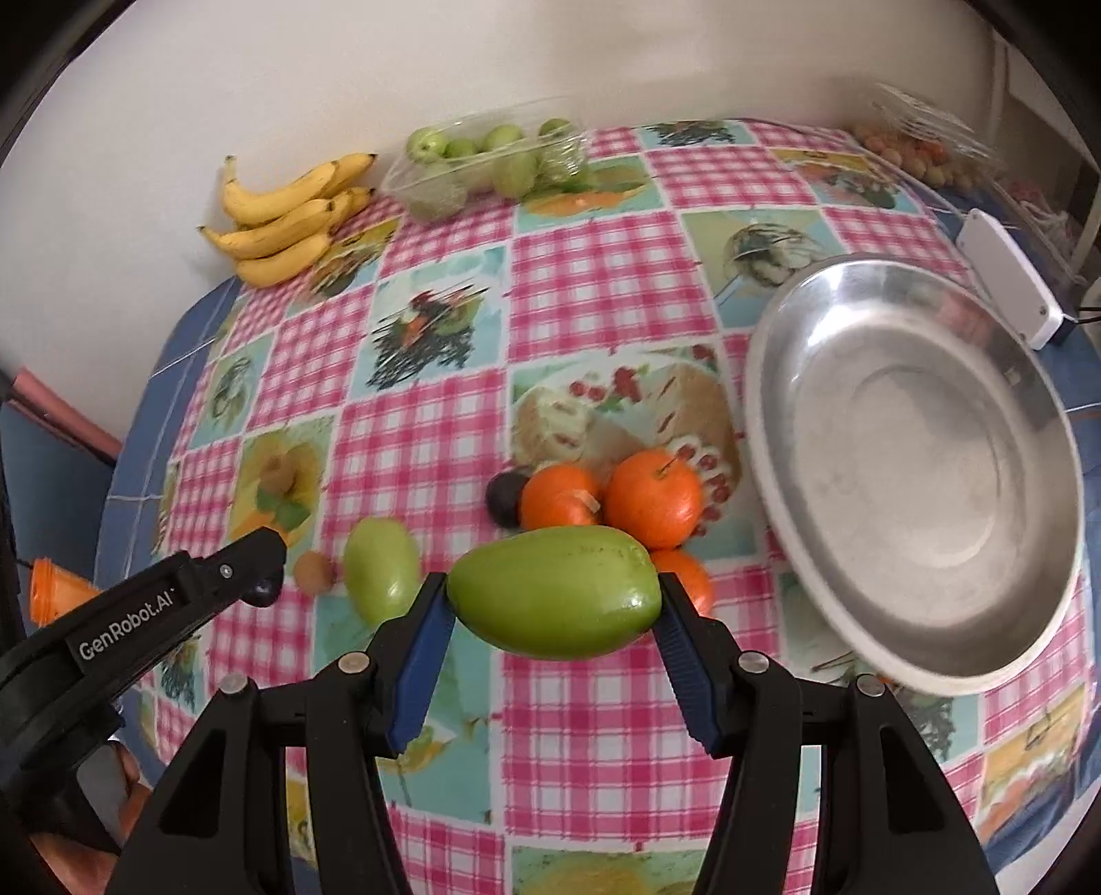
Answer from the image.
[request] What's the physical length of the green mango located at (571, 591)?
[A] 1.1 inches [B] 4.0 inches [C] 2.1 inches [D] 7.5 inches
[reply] C
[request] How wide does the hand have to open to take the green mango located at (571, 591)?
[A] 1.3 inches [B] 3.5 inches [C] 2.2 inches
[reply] A
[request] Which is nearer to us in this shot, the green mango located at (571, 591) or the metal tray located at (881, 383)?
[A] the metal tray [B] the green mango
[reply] B
